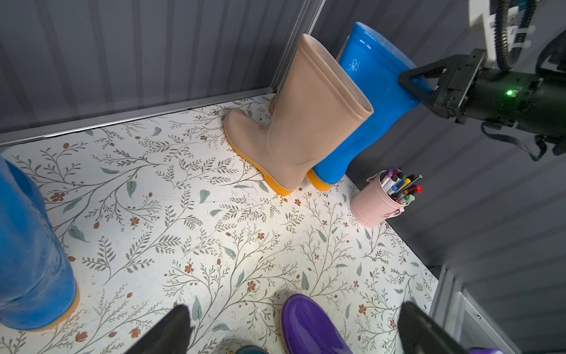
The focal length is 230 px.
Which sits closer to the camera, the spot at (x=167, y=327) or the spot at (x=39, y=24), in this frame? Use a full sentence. Weighing the spot at (x=167, y=327) against the spot at (x=39, y=24) for camera distance, the nearer is the spot at (x=167, y=327).
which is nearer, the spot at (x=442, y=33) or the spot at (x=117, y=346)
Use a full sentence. Of the spot at (x=442, y=33) and the spot at (x=117, y=346), the one in front from the camera's view is the spot at (x=117, y=346).
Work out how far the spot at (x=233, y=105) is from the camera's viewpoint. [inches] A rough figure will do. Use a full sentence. The distance between the lens and the spot at (x=233, y=105) is 25 inches.
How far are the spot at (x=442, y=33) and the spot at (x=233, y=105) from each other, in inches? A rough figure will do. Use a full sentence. The vector from the spot at (x=442, y=33) to the spot at (x=233, y=105) has a length of 20 inches.
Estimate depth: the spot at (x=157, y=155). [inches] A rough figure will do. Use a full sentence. Along the camera's viewing axis, the spot at (x=157, y=155) is 18 inches out.
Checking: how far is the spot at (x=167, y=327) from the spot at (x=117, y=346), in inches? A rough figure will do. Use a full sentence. The segment joining the spot at (x=167, y=327) and the spot at (x=117, y=346) has a length of 12 inches.
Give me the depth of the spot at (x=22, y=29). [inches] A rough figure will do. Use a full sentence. From the viewpoint of this photo, the spot at (x=22, y=29) is 13 inches away.
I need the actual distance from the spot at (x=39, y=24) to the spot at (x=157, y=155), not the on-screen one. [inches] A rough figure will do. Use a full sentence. The 3D distance between the spot at (x=39, y=24) and the spot at (x=157, y=155) comes to 9 inches.
